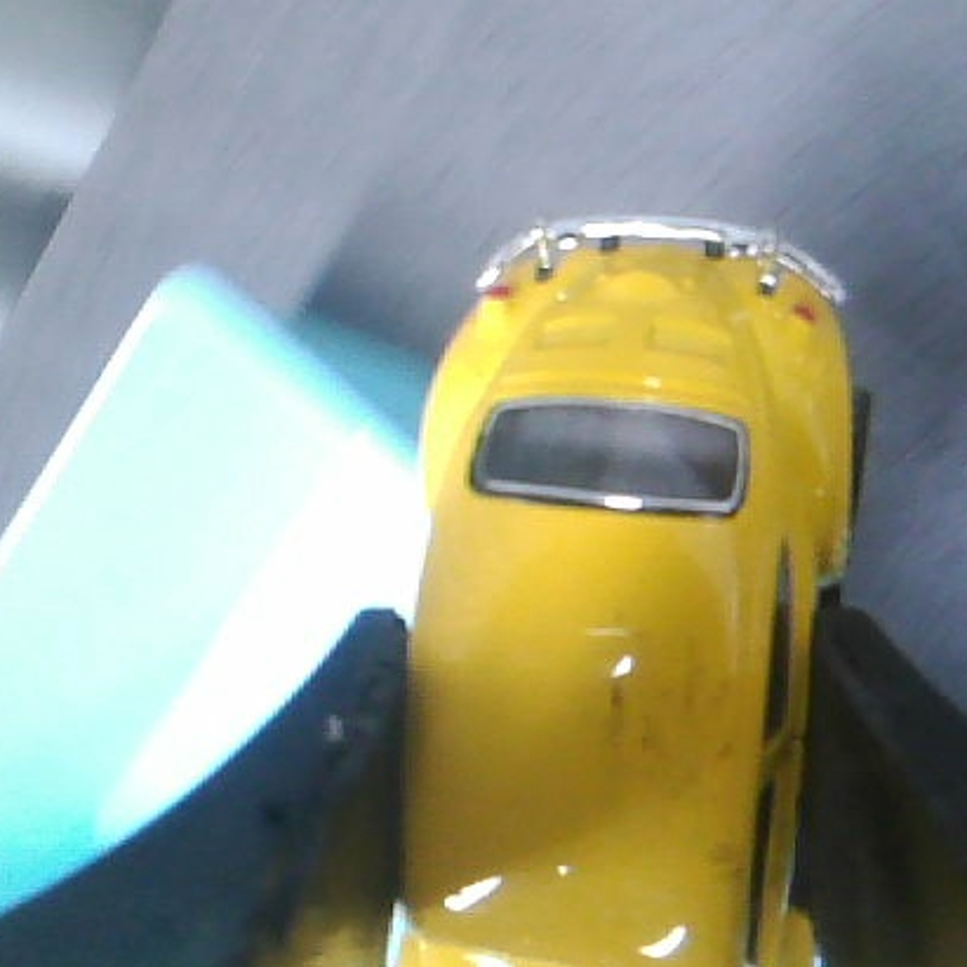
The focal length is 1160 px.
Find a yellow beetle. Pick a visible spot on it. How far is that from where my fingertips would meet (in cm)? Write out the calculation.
Where the fingertips would meet: pixel (602, 753), depth ≈ 11.6 cm
Yellow beetle: pixel (638, 434), depth ≈ 10.5 cm
Forward = object depth - fingertip depth = 10.5 - 11.6 = -1.1 cm
Right of the fingertips ≈ 0.3 cm
Down from the fingertips ≈ -3.2 cm
Distance = √(forward² + right² + down²) = √((-1.1)² + 0.3² + (-3.2)²) = 3.4 cm
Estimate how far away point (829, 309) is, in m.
0.134
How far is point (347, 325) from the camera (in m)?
0.396
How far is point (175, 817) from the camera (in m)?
0.076
